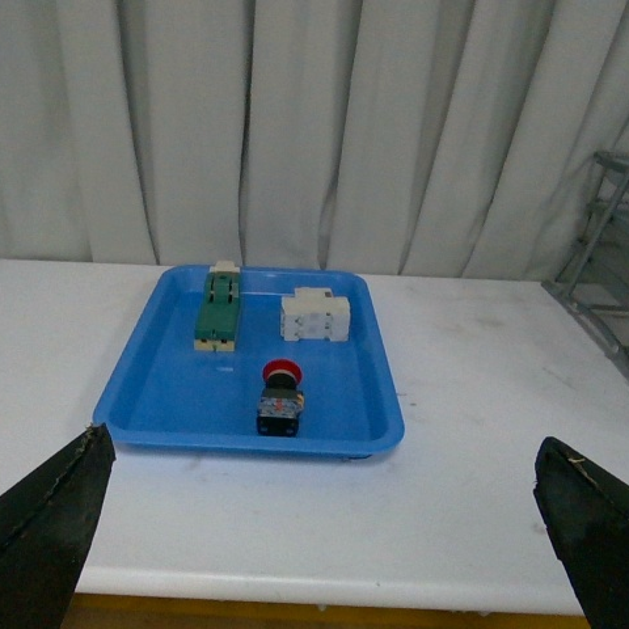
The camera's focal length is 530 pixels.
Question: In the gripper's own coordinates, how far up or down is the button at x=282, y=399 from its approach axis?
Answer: 22.1 cm down

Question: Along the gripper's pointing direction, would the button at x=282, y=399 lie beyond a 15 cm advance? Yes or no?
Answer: Yes

